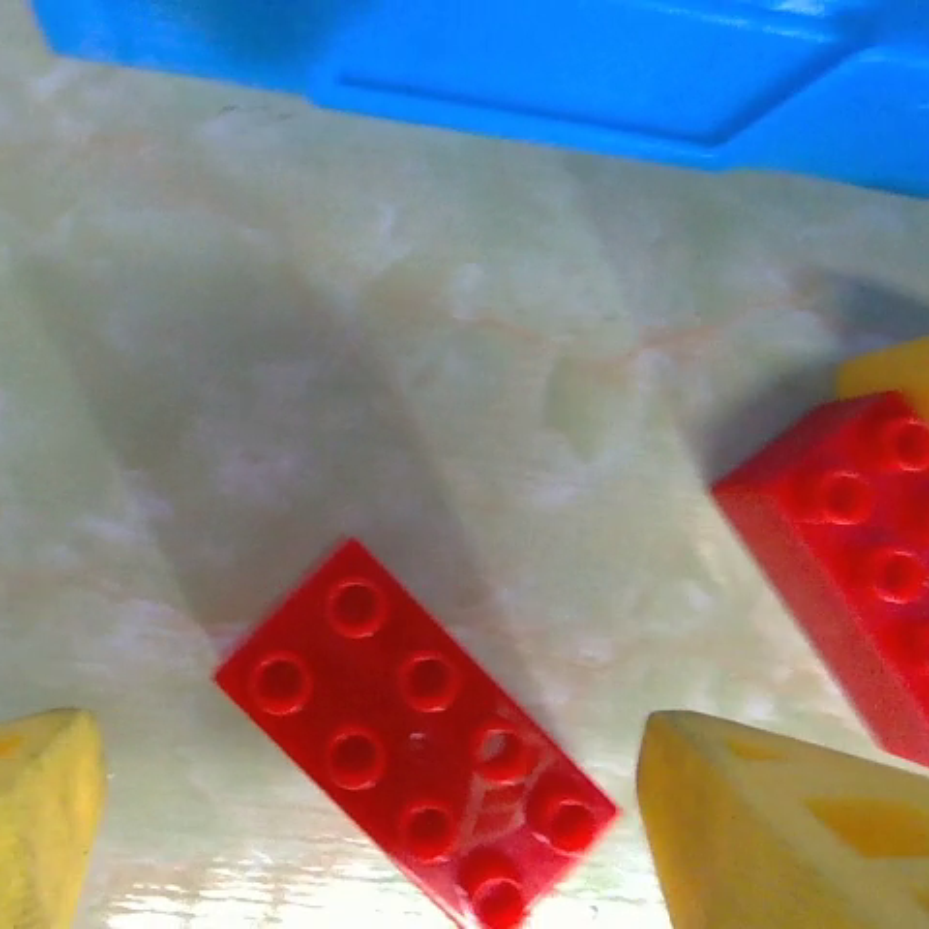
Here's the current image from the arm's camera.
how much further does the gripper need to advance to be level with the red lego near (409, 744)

Approx. 14 millimeters.

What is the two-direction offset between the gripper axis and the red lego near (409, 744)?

6 millimeters right and 24 millimeters down.

